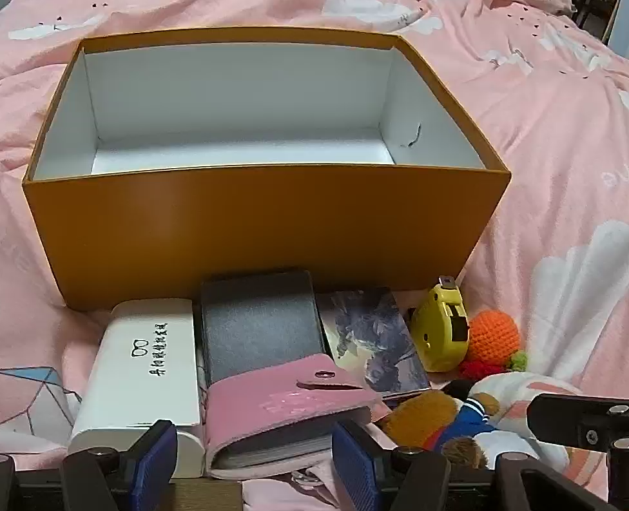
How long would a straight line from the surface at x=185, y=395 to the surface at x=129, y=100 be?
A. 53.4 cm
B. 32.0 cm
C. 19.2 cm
B
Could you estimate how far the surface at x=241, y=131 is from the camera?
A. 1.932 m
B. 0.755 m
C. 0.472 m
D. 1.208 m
C
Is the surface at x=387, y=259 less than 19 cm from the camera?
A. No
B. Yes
A
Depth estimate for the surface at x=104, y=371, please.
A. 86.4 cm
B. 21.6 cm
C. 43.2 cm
B
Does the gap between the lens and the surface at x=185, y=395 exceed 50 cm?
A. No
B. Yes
A
